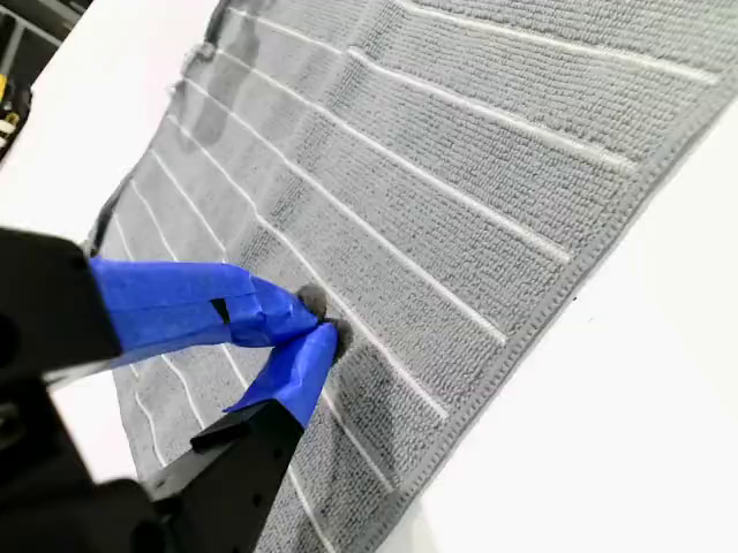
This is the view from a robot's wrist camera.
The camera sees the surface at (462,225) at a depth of 152 mm.
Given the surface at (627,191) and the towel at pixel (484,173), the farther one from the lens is the towel at pixel (484,173).
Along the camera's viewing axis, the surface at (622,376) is 115 mm out.
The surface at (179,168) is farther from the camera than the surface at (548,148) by 159 mm.
